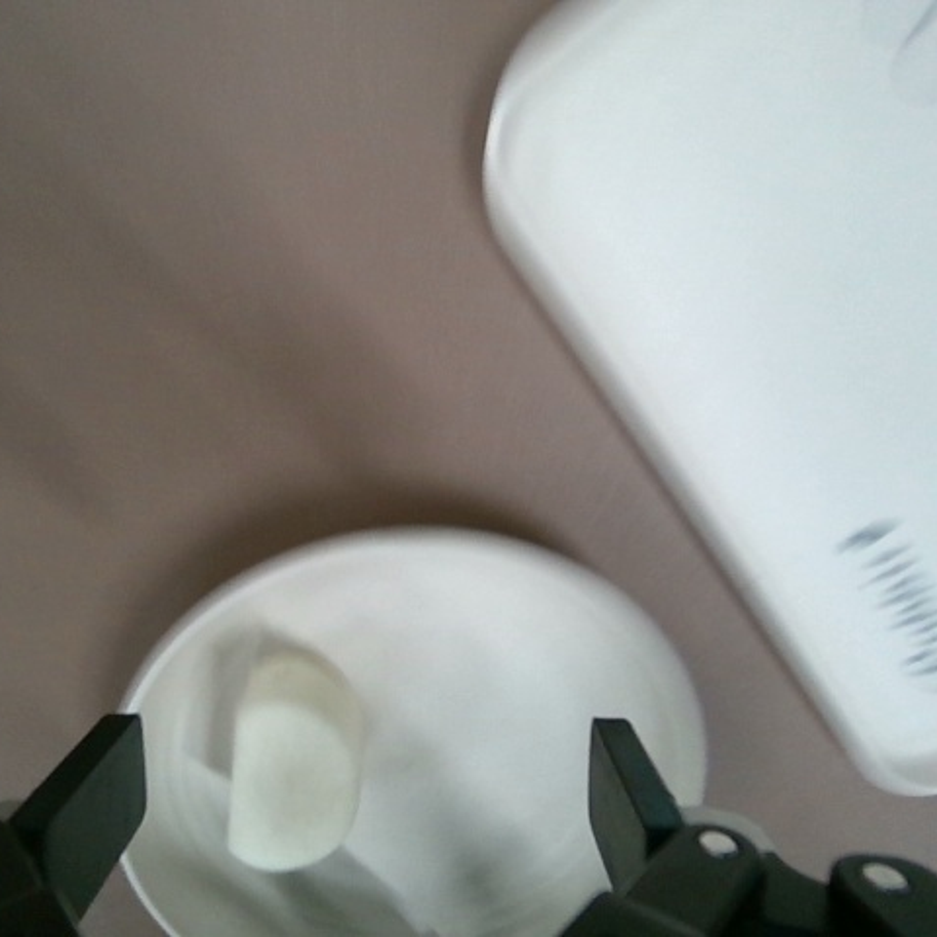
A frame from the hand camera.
Q: Give me the longest visible dimension of the bun at 295,756.
A: ~0.072 meters
Q: Could you tell me whether the bun at 295,756 would fit into a gap 0.017 meters wide? Yes or no?
A: no
Q: What is the Euclidean distance between the tray at 779,293 and the plate at 488,664?
A: ~0.150 meters
Q: Find the depth of the tray at 779,293.
A: ~0.226 meters
